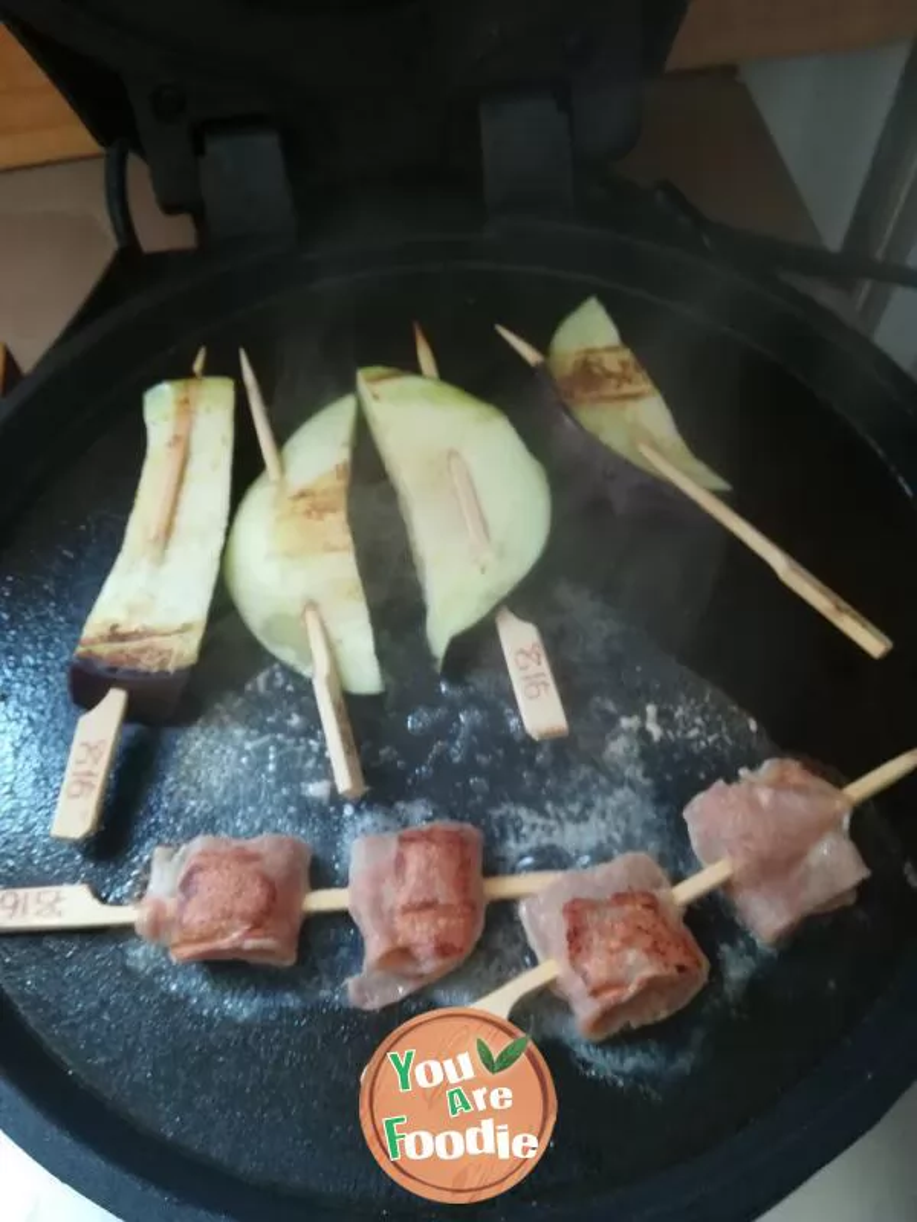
[request] The grilled eggplant slice at (162, 555) — how wide is it in reality? Measure in inches. A rough figure will do.
[reply] 1 inch.
[request] The browned bacon at (414, 908): how long? Measure in inches. A rough figure will do.
[reply] 2 inches.
[request] How much distance lies between the grilled eggplant slice at (162, 555) and the flat bamboo skewer at (115, 701), point to point? Measure in inches. A rough figure will do.
[reply] 2 inches.
[request] teleop here, will the browned bacon at (414, 908) fit between the pads at 2 inches open?
[reply] Yes.
